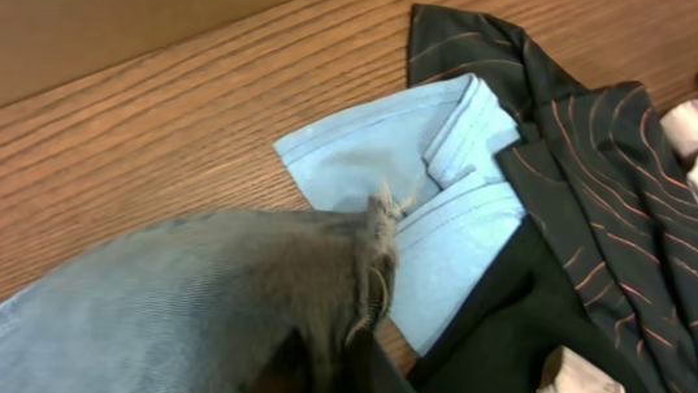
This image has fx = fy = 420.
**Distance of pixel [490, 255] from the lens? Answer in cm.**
22.1 cm

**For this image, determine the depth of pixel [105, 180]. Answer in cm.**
23.2 cm

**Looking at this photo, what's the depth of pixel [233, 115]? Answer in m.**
0.245 m

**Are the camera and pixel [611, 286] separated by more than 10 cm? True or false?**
True

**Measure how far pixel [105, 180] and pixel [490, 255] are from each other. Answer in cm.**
21.5 cm

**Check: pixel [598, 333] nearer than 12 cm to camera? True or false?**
False

